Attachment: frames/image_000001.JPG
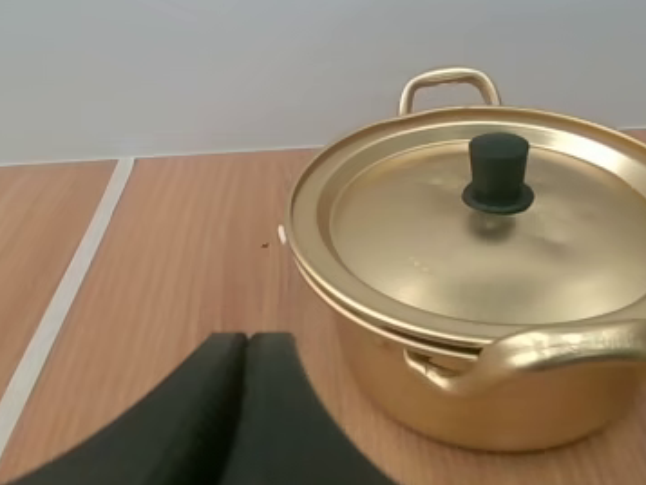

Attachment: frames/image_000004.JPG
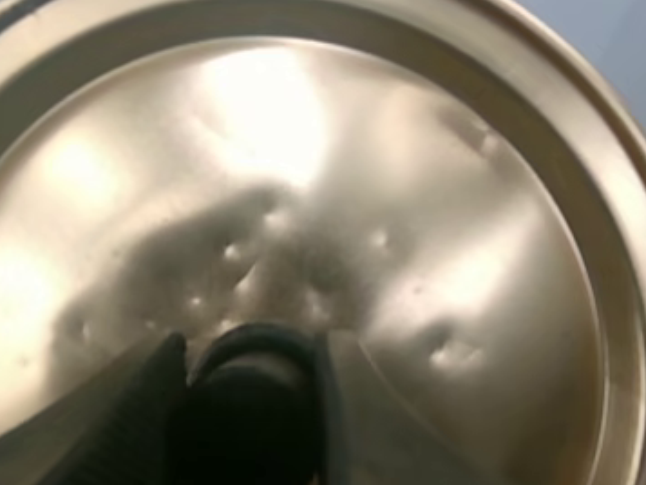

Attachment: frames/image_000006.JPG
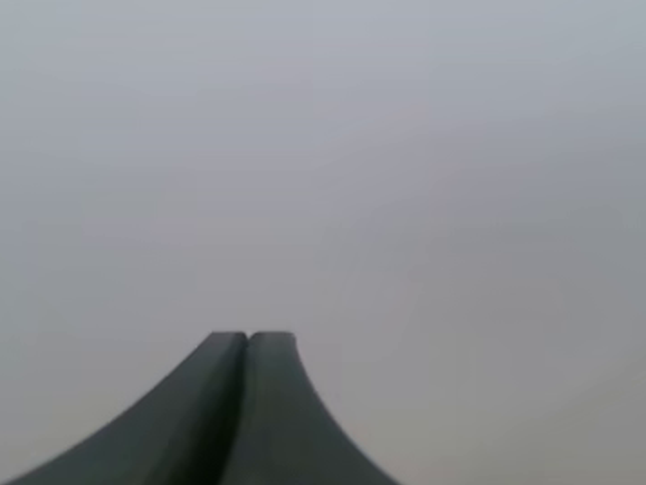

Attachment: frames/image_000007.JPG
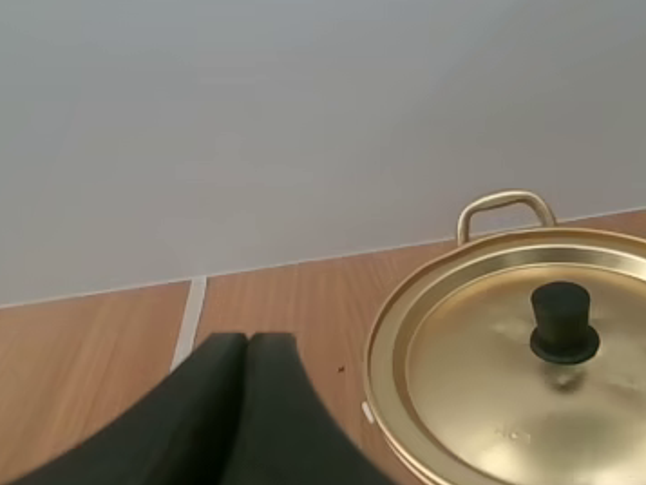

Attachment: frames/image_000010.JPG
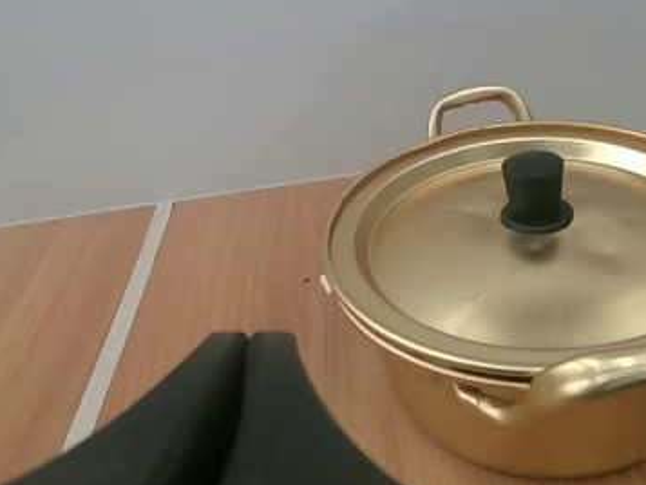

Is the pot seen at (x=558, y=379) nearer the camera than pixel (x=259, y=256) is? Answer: yes
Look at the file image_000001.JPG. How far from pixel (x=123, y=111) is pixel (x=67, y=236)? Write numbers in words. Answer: four inches
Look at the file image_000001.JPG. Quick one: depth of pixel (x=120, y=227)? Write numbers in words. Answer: seventeen inches
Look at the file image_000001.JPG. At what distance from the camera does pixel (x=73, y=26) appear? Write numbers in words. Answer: seventeen inches
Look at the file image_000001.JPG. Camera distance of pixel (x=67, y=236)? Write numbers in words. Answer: seventeen inches
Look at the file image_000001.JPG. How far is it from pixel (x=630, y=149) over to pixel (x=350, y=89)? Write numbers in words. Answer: eight inches
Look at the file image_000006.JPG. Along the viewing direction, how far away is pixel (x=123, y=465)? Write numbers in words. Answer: three inches
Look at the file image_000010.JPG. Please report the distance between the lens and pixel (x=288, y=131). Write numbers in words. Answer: nineteen inches
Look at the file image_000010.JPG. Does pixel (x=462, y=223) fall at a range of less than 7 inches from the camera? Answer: no
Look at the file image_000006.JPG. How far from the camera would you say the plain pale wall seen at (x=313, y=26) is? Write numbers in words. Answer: seventeen inches
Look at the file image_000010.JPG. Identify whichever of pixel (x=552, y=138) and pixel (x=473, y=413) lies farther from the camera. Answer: pixel (x=552, y=138)
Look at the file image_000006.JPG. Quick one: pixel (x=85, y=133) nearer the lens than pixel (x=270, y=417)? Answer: no
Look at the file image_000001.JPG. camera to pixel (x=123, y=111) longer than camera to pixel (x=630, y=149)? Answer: yes
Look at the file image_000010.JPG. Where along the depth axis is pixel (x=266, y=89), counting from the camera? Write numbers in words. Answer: eighteen inches
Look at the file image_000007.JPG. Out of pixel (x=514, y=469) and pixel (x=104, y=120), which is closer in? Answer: pixel (x=514, y=469)
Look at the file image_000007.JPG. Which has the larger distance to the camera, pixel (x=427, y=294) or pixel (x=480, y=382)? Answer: pixel (x=427, y=294)
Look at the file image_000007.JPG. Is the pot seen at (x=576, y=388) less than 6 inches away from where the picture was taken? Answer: no
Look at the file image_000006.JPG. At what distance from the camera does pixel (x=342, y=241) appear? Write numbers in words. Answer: twenty inches
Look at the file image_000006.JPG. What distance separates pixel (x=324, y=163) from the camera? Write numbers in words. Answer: nineteen inches
